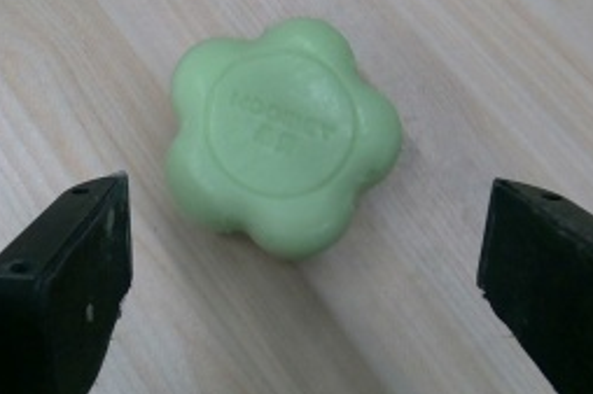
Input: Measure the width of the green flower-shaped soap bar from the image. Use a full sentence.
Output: The width of the green flower-shaped soap bar is 5.7 cm.
